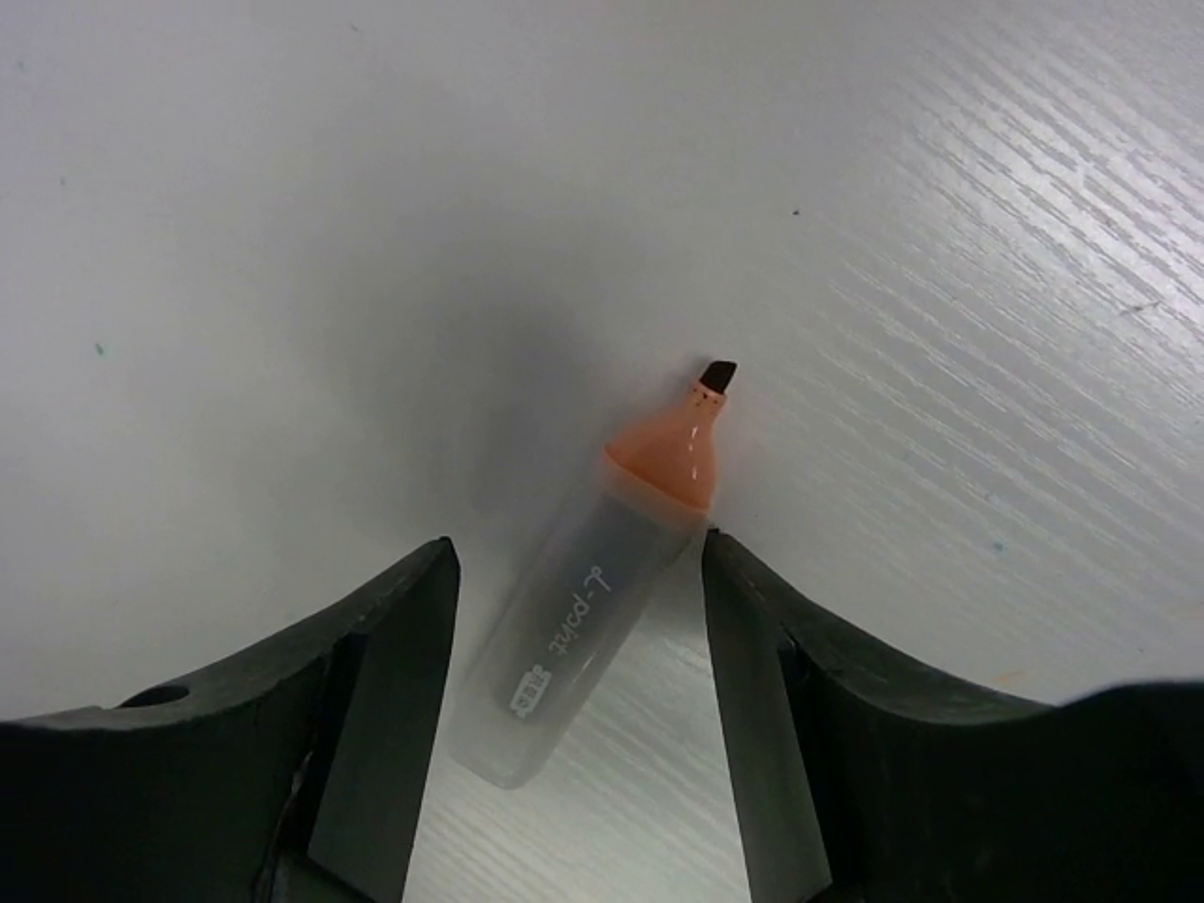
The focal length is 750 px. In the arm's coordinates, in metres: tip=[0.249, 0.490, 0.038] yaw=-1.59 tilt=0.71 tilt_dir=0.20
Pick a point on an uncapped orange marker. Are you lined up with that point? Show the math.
Uncapped orange marker: pixel (586, 631)
Going straight down, the gripper lands at: (579, 553)
Error right in the image ≈ 0.002 m
Error up in the image ≈ -0.015 m
Image right, in the arm's axes = (cos(yaw), sin(yaw)) = (cos(-1.59), sin(-1.59)) = (-0.019, -1.000)
Image up, in the arm's axes = (-sin(yaw), cos(yaw)) = (1.000, -0.019)
Move = error right · image right + error up · image up = 0.002 · (-0.019, -1.000) + (-0.015) · (1.000, -0.019) = (-0.015, -0.002) m
Target = tip + move = (0.249, 0.490) + (-0.015, -0.002) = (0.234, 0.488) m
Length of the move = √((-0.015)² + (-0.002)²) = 0.015 m
Lined up (within 0.02 m)? 0.015 < 0.02, so yes
